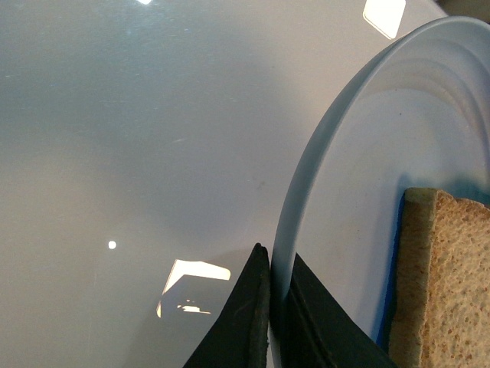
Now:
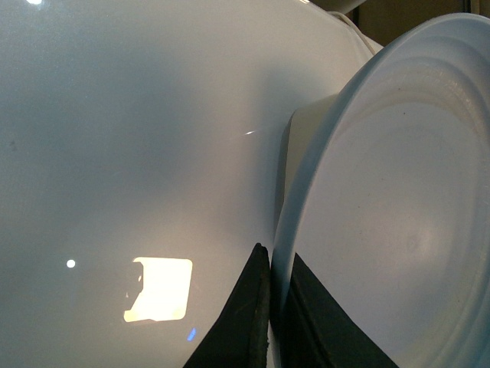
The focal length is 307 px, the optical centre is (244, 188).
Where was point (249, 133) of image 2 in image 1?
hidden
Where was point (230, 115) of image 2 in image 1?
hidden
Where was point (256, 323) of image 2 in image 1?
on the gripper
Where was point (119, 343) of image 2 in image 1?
out of view
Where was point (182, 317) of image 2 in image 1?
out of view
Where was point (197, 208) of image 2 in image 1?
hidden
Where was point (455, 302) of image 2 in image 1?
out of view
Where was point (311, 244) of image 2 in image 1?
moved
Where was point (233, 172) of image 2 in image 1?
hidden
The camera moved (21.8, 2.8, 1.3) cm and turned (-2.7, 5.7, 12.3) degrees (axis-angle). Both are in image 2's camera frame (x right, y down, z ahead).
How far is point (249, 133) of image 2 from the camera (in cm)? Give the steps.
In image 1: hidden, so can't triangulate
Depth ≈ 45.6 cm
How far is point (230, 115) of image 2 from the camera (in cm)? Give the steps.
In image 1: hidden, so can't triangulate
Depth ≈ 44.2 cm
